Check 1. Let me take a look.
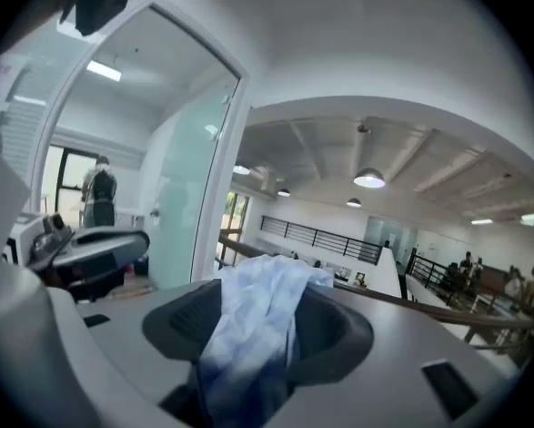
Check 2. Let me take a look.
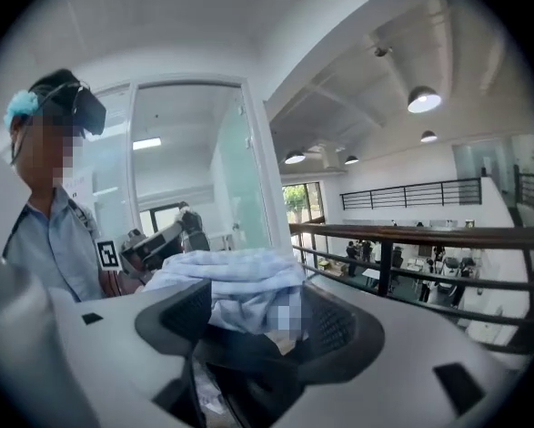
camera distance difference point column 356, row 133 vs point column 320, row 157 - 0.65 m
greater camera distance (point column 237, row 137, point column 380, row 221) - Point column 380, row 221
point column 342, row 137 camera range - 4.37 m
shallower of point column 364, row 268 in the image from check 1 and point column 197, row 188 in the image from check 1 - Point column 197, row 188 in the image from check 1
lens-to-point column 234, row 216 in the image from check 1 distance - 5.39 m
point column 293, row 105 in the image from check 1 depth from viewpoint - 0.87 m
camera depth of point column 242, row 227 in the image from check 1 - 5.72 m
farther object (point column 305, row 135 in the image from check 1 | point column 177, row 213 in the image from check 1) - Point column 305, row 135 in the image from check 1
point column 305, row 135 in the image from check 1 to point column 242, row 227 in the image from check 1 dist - 4.16 m
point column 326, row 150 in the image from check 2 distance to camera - 3.21 m
